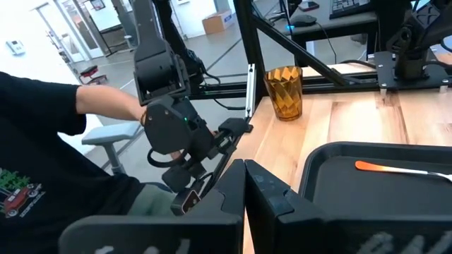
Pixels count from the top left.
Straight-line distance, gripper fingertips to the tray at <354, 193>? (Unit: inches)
Roughly 13 in

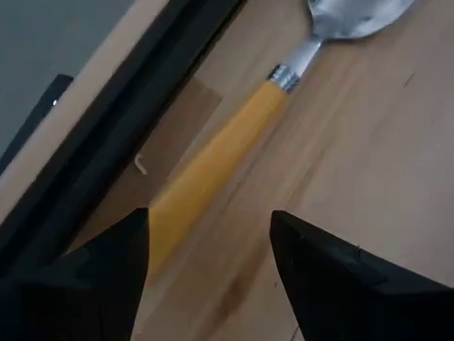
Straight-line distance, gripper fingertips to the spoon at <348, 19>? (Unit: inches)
Roughly 3 in

